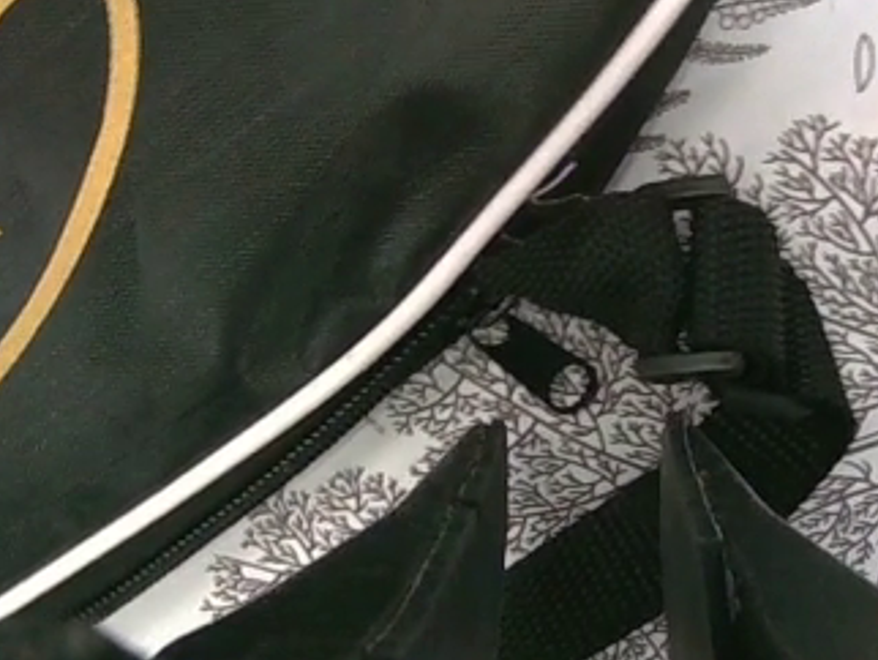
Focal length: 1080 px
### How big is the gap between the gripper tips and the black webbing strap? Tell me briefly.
The gap between the jaw tips and the black webbing strap is about 1.1 inches.

